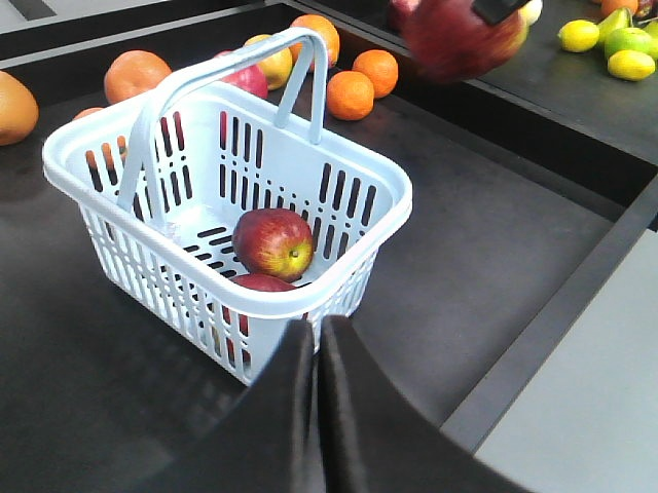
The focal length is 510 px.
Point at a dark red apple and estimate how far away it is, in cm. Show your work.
Location: (272, 238)
Edge pixels: (234, 232), (313, 251)
Size in the image = √((313 - 234)² + (251 - 232)²) = 81 px
Physical size ≈ 8.0 cm
Depth = focal length × physical size / size in the image = 510 × 8.0 / 81 = 50.4 cm
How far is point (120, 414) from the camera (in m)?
0.42
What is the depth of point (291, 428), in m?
0.07
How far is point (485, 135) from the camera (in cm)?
77.9
